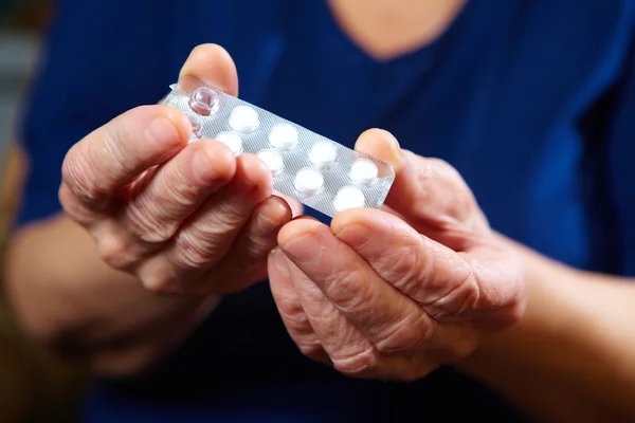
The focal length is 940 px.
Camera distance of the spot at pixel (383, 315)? roughly 314mm
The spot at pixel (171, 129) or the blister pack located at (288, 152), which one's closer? the spot at pixel (171, 129)
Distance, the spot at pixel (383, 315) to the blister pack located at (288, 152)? roughly 70mm
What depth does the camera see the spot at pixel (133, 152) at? roughly 296mm
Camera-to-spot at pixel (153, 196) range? roughly 310mm
